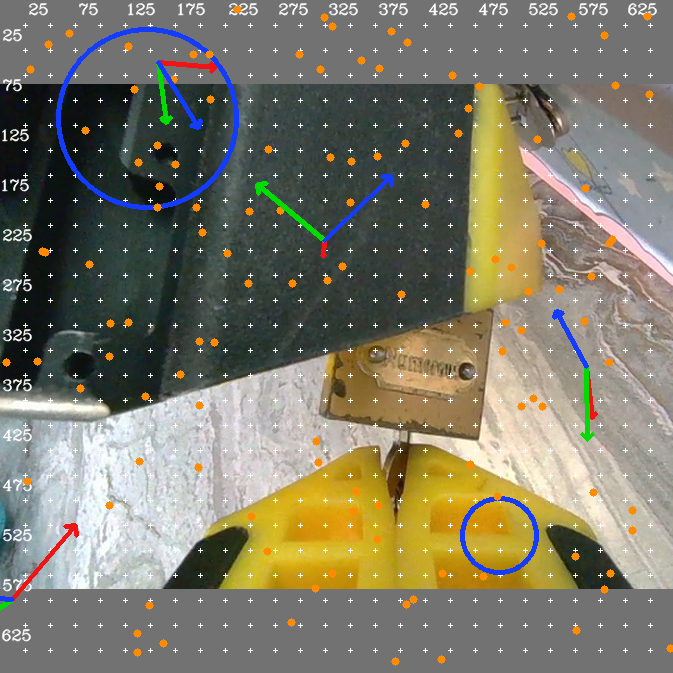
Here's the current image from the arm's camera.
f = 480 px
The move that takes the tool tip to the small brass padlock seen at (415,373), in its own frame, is 0.003 metres to the right, 0.022 metres up and 0.002 metres forward.
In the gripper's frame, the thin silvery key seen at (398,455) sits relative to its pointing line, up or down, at 0.008 metres up.
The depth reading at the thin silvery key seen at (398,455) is 0.087 metres.
